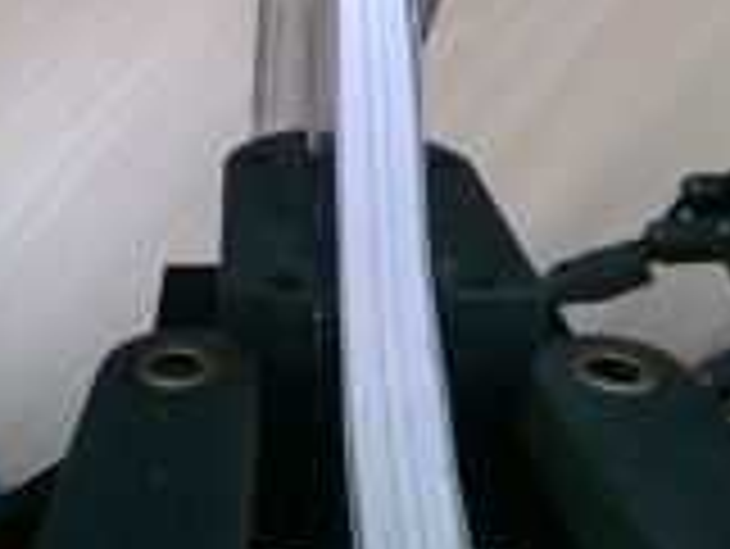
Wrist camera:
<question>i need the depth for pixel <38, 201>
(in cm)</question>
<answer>45.8</answer>
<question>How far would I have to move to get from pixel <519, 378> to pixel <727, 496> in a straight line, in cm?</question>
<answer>2.2</answer>
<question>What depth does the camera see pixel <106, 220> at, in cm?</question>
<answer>45.9</answer>
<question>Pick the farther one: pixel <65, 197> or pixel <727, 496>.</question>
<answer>pixel <65, 197></answer>
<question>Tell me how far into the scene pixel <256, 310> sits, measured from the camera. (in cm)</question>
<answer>8.1</answer>
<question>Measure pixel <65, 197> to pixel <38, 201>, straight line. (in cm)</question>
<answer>1.3</answer>
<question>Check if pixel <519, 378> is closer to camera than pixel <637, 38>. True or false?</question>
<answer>True</answer>
